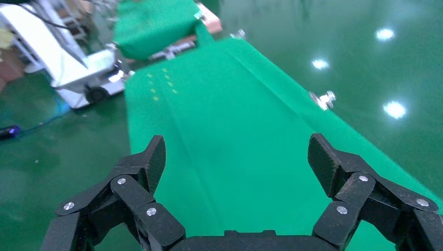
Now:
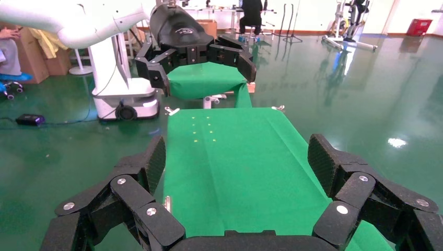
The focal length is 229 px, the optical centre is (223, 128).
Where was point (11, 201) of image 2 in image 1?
[20, 212]
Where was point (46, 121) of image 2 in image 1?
[22, 129]
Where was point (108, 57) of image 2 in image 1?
[48, 41]
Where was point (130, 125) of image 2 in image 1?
[106, 105]
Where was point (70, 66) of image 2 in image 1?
[23, 65]
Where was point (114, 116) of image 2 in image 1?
[87, 102]
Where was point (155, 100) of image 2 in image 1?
[121, 71]
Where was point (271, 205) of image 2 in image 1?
[242, 137]
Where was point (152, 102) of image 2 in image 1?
[118, 74]
